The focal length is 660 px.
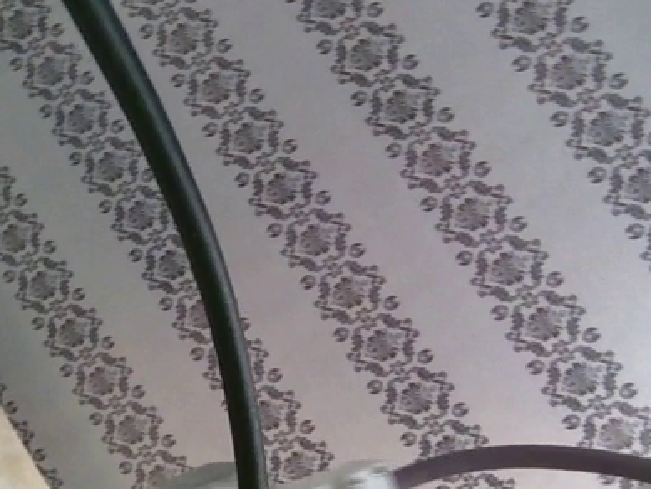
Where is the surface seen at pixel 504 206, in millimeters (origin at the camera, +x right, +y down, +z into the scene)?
(161, -33, 624)

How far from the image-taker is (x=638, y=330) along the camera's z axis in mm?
611

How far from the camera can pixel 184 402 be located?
651mm

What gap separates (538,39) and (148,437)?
53.1cm

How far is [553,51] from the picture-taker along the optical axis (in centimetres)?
62.2

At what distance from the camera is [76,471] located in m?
0.658

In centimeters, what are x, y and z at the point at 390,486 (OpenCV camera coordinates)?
(1.9, 7.1, 18.9)

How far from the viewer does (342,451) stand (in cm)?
63.4

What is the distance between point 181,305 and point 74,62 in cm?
27.3

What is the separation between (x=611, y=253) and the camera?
0.614m

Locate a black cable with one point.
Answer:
[198,233]

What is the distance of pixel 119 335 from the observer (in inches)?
25.95

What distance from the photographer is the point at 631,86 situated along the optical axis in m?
0.614

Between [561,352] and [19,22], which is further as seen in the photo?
[19,22]

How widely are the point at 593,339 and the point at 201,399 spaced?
37.3cm

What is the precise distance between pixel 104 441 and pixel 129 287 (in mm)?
165

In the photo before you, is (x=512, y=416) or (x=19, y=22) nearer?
(x=512, y=416)
